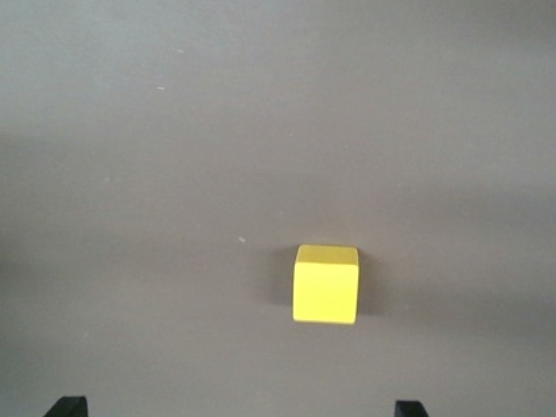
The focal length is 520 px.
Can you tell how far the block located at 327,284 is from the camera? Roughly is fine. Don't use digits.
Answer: Four hundred two millimetres
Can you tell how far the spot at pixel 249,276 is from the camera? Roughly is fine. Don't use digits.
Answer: Four hundred sixty-three millimetres
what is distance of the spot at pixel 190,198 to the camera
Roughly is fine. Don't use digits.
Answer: Four hundred fifty-four millimetres
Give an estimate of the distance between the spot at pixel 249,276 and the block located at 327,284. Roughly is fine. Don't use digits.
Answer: Eighty-eight millimetres
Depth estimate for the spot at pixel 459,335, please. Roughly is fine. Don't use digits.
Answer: Four hundred forty-eight millimetres
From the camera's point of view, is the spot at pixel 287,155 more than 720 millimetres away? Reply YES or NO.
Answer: NO
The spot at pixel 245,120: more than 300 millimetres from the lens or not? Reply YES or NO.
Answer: YES
